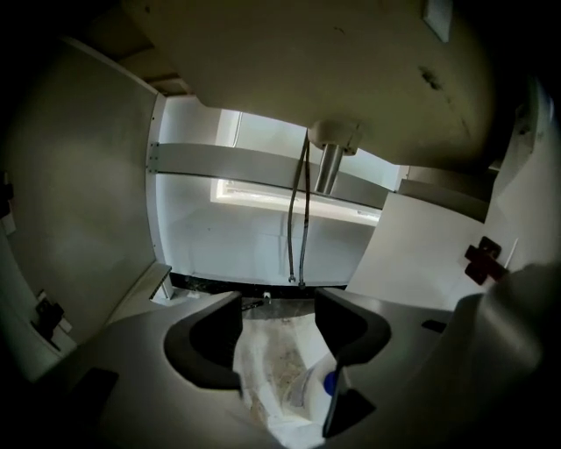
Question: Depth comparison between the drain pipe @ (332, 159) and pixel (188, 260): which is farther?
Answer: Pixel (188, 260).

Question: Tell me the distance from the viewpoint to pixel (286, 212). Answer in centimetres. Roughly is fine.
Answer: Around 43 centimetres.

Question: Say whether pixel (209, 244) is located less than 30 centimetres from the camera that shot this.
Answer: No.

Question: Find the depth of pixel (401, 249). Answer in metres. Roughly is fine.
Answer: Around 0.18 metres.

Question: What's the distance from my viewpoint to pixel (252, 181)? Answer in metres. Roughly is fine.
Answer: Around 0.33 metres.

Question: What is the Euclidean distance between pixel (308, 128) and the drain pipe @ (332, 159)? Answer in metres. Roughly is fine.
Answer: Around 0.09 metres.

